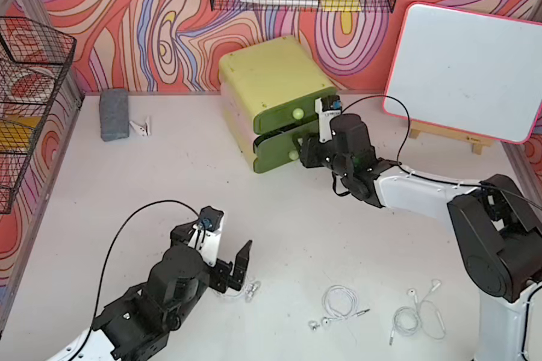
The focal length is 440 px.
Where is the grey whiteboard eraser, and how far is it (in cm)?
(114, 117), 113.7 cm
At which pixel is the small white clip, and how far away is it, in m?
(144, 129), 1.116 m
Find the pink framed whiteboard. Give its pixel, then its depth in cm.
(487, 76), 107.3 cm
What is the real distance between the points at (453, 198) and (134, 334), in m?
0.450
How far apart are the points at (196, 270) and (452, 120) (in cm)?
77.2
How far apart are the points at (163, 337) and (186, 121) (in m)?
0.648
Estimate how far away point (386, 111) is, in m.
1.110
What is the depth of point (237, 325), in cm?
84.4
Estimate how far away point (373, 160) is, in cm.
79.2
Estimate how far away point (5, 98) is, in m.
0.835
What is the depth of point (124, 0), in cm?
104.3
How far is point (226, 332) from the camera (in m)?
0.847
